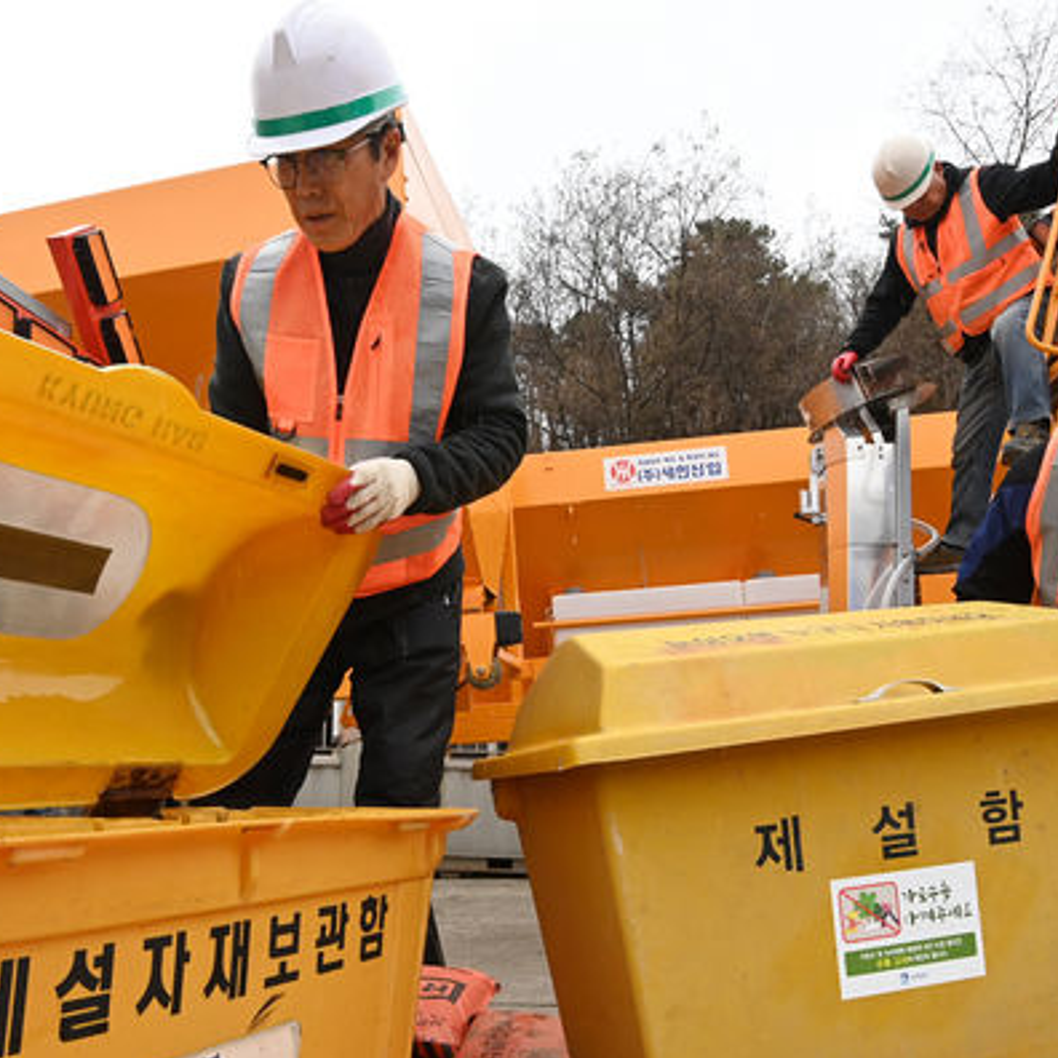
Give an estimate of the distance between the worker in orange safety vest at (971,303) and the yellow snow storage bin at (829,861).
=> roughly 9.5 ft
the worker in orange safety vest at (971,303), width
=> roughly 1.6 ft
